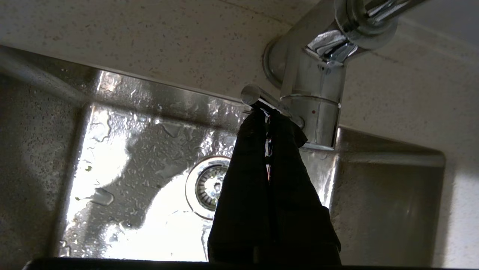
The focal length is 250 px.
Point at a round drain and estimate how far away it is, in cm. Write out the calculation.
Position in the image: (208, 171)
Opposite edges: (195, 213), (212, 157)
Size in pixels = sqrt((212 - 195)^2 + (213 - 157)^2) = 59 px
Actual size: about 10.1 cm
Distance from the camera = focal length * actual size / size in pixels = 250 * 10.1 / 59 = 42.8 cm
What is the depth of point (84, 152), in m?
0.377
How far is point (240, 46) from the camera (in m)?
0.233
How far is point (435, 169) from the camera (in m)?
0.321
